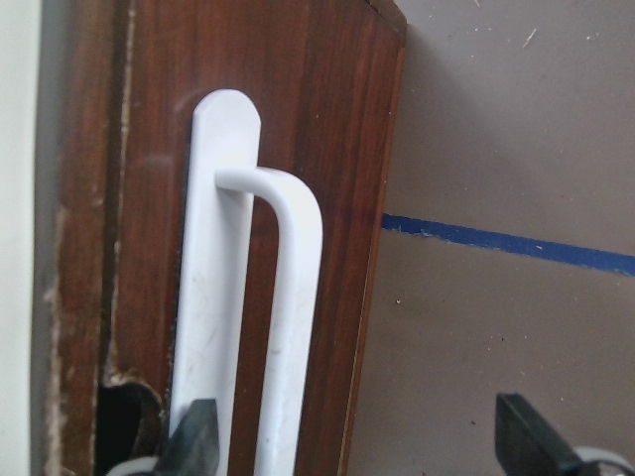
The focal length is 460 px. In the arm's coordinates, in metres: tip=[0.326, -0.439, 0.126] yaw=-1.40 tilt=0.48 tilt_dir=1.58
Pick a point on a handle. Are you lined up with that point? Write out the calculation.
Handle: at (225, 178)
Spot straight below the gripper: (440, 329)
Error right in the image ≈ -0.020 m
Error up in the image ≈ 0.078 m
Image right, in the arm's axes = (cos(yaw), sin(yaw)) = (cos(-1.40), sin(-1.40)) = (0.170, -0.985)
Image up, in the arm's axes = (-sin(yaw), cos(yaw)) = (0.985, 0.170)
Move = error right × image right + error up × image up = -0.020 × (0.170, -0.985) + 0.078 × (0.985, 0.170) = (0.073, 0.033) m
Target = tip + move = (0.326, -0.439) + (0.073, 0.033) = (0.399, -0.406) m
Length of the move = √(0.073² + 0.033²) = 0.080 m
Lined up (within 0.02 m)? 0.080 ≥ 0.02, so no
